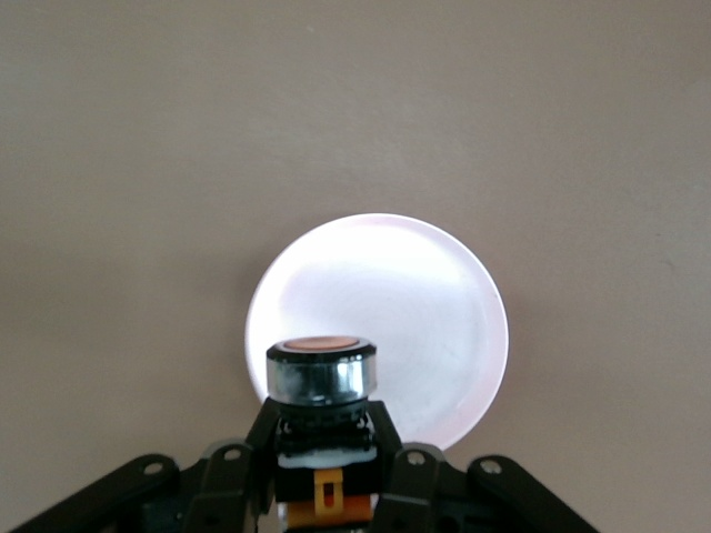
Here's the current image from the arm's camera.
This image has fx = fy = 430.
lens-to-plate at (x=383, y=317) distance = 317 mm
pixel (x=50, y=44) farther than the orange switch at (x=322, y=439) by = 177 mm
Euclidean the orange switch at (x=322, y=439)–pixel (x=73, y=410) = 307 mm
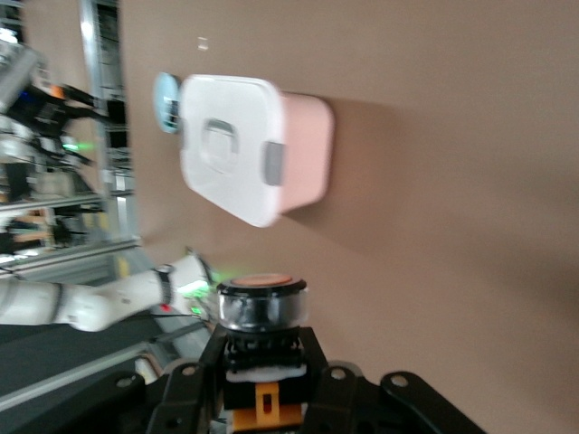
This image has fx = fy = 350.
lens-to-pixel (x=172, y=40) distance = 1025 mm
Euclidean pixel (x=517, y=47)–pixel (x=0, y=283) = 1106 mm
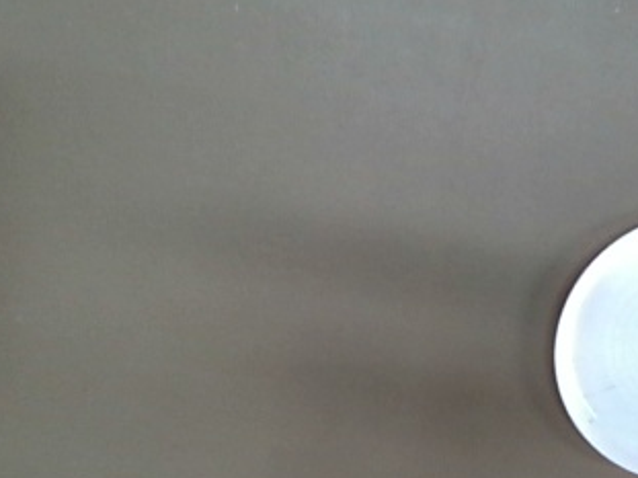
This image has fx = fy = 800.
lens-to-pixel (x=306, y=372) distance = 549 mm
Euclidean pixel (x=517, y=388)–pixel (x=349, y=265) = 142 mm
